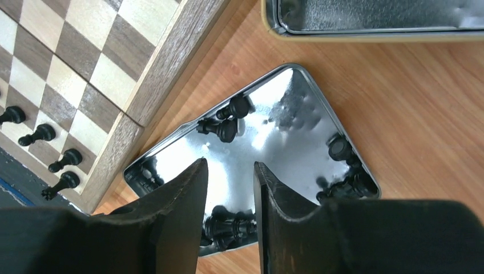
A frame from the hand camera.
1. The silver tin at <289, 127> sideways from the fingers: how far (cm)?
Should be 4.1 cm right.
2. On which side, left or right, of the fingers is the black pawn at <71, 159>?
I'd say left.
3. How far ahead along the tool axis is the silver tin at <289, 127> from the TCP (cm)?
That'd be 3.5 cm.
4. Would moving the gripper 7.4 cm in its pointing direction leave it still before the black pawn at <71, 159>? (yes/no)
No
